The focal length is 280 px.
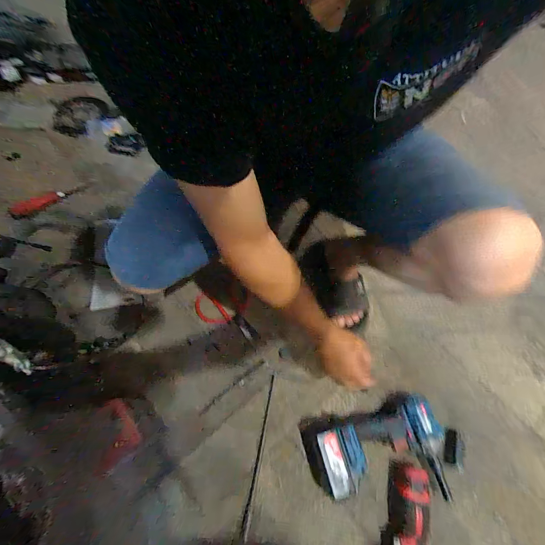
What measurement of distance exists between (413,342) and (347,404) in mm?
230

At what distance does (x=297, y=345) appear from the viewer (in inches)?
25.37

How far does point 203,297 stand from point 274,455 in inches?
14.22

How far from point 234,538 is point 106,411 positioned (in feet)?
1.013

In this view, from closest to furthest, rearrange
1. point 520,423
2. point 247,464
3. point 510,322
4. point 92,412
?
point 92,412 < point 247,464 < point 520,423 < point 510,322

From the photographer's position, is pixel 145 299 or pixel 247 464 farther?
pixel 145 299

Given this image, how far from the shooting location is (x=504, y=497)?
21.84 inches

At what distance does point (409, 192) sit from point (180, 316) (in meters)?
0.512

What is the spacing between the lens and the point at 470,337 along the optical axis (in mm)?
699

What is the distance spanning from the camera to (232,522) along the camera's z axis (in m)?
0.499

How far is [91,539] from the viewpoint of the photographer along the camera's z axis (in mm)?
407

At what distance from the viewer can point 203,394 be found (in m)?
0.590

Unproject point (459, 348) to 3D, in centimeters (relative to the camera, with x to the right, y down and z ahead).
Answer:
(44.9, 18.3, 68.4)

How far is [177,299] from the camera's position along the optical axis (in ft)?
2.117

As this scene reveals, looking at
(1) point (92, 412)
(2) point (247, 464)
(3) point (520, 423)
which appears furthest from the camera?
(3) point (520, 423)

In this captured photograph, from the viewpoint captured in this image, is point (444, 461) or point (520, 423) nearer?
point (444, 461)

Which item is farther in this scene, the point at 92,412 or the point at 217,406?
the point at 217,406

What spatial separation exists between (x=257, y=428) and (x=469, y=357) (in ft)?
1.714

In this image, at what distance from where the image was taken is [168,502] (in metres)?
0.497

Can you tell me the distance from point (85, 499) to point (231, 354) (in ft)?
1.041

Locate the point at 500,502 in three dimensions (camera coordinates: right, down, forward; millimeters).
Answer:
(442, 447, 551)

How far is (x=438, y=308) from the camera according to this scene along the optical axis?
0.723 m

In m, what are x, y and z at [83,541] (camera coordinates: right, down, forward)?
(-0.264, 0.375, 0.397)
